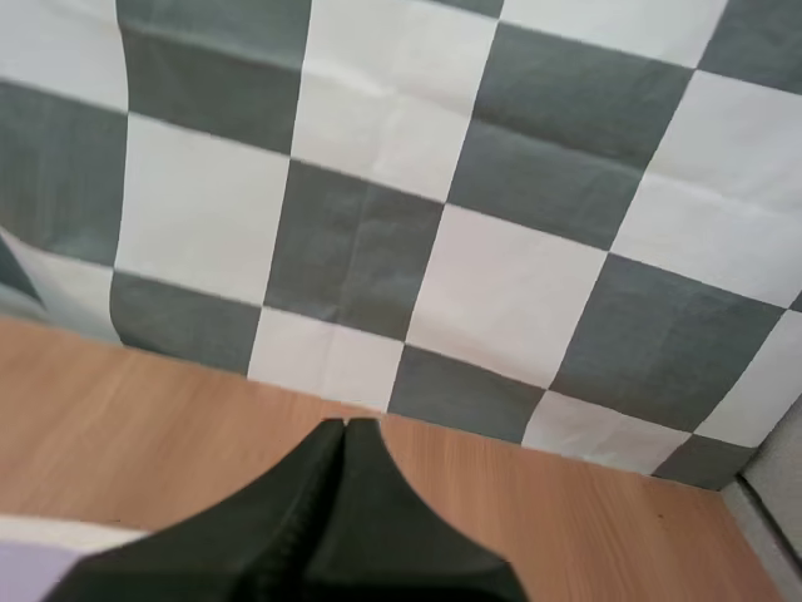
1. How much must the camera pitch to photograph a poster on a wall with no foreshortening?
~30°.
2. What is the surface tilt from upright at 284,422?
~90°.
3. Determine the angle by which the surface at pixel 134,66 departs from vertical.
~3°.
